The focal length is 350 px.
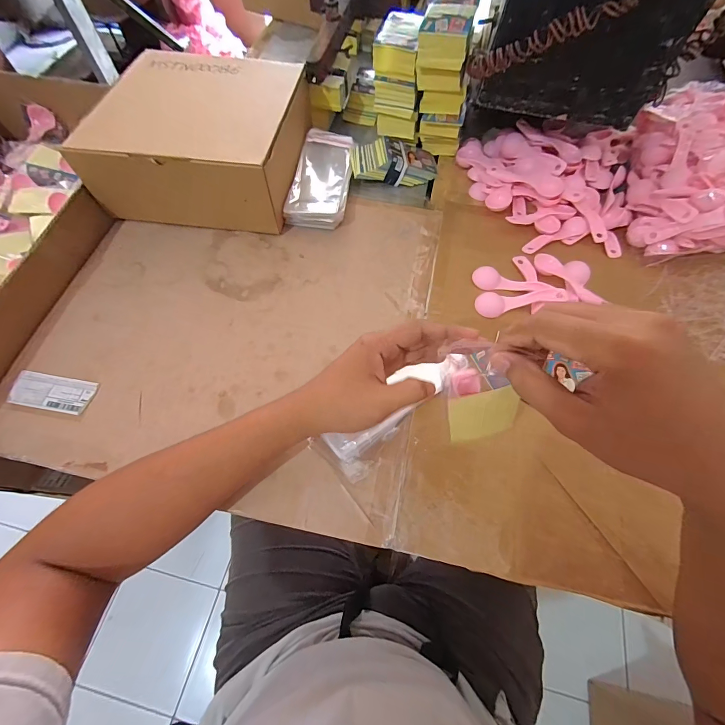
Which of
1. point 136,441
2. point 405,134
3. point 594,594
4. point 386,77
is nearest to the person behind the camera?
point 594,594

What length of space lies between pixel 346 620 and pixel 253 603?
14.9 centimetres

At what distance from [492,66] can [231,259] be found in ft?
1.32

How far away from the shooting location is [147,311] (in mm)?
435

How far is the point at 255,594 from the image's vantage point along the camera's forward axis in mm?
494

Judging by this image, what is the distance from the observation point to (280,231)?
1.615 ft

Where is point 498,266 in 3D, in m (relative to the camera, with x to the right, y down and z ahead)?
(0.187, -0.133, 0.476)

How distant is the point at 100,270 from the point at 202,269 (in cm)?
13.6

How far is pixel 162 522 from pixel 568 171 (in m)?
0.69

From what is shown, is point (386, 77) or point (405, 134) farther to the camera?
point (405, 134)

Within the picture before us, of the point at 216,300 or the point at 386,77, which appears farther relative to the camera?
the point at 386,77

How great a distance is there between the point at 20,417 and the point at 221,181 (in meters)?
0.35

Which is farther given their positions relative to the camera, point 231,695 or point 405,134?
point 405,134

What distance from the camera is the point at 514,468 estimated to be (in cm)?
36.5

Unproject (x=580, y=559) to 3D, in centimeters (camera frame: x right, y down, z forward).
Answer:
(21.4, 19.3, 34.0)

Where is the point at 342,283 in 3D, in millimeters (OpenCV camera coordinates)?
(-27, -105, 463)

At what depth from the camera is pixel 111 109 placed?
1.539ft

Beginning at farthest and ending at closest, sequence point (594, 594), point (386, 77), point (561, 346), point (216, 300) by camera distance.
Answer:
point (386, 77) → point (216, 300) → point (594, 594) → point (561, 346)

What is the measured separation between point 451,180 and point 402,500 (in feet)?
1.65

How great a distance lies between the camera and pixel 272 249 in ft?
1.59

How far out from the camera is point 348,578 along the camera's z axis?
506 millimetres

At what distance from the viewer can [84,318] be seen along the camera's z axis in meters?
0.42

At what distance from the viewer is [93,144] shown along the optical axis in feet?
1.48
